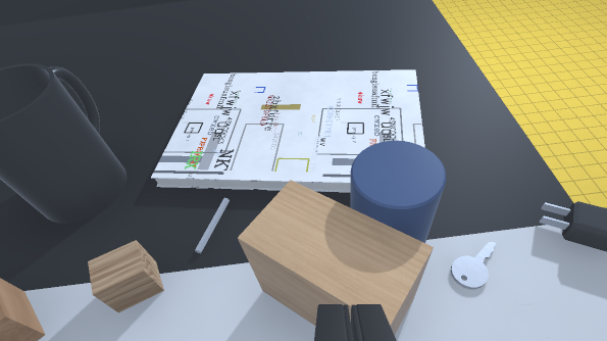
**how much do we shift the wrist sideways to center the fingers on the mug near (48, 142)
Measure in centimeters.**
20.1 cm to the left

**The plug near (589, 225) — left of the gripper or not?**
no

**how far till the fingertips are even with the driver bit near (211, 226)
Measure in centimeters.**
15.7 cm

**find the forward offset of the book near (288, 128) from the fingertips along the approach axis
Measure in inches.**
9.2 in

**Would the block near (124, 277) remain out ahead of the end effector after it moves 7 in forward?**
no

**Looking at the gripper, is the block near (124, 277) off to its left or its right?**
left

